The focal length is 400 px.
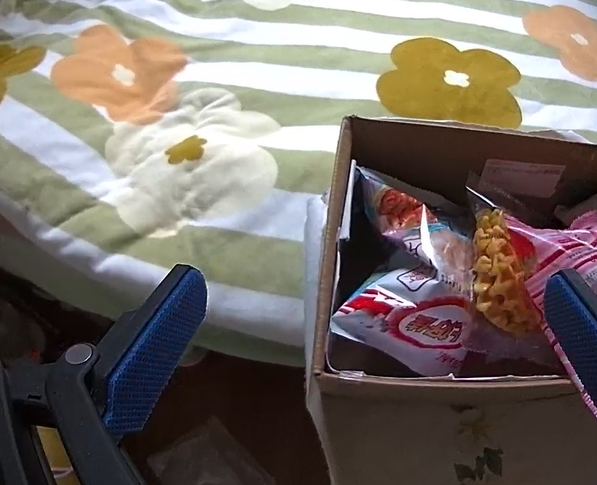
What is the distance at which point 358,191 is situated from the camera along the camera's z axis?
0.829ft

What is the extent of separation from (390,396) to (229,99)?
0.541 m

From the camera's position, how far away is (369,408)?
10.56 inches

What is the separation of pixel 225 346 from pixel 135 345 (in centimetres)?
49.2

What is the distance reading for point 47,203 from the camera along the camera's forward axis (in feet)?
1.617

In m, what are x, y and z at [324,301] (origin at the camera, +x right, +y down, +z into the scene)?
(0.012, 0.030, 0.201)

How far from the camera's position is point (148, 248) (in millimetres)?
523

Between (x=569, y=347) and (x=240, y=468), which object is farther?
(x=240, y=468)

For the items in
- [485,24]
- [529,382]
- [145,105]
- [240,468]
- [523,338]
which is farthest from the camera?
[240,468]

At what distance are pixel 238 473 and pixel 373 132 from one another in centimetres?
91.6

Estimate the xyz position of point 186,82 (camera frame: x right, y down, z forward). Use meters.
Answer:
(-0.211, -0.273, 0.662)

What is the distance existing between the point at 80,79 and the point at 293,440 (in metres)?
0.872

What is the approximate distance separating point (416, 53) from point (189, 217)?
0.510 meters

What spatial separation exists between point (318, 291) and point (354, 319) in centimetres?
3.1

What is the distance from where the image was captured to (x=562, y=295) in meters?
0.093

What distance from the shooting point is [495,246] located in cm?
22.8

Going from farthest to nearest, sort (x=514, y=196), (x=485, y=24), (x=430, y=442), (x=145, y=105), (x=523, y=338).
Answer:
(x=485, y=24) → (x=145, y=105) → (x=514, y=196) → (x=430, y=442) → (x=523, y=338)

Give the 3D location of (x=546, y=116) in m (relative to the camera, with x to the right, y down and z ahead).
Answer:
(0.452, -0.218, 0.608)

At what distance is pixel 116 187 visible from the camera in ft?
1.815

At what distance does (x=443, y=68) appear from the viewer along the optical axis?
0.657 meters

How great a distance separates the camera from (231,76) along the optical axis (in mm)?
668

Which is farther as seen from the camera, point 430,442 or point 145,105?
point 145,105

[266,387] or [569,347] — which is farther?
[266,387]
